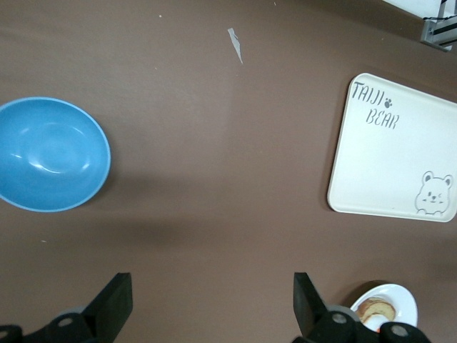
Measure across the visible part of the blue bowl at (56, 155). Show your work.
Actual size ≈ 13.4 cm
Edges: (55, 98), (55, 211)
Apparent size = 211 − 98 = 113 px
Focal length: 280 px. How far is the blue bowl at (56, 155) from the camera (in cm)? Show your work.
Depth = focal length × actual size / apparent size = 280 × 13.4 / 113 = 33.2 cm
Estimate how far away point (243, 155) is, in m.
0.456
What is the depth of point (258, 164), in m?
0.468
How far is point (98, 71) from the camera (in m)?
0.368
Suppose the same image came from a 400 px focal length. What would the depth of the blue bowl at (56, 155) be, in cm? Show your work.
Depth = focal length × actual size / apparent size = 400 × 13.4 / 113 = 47.4 cm
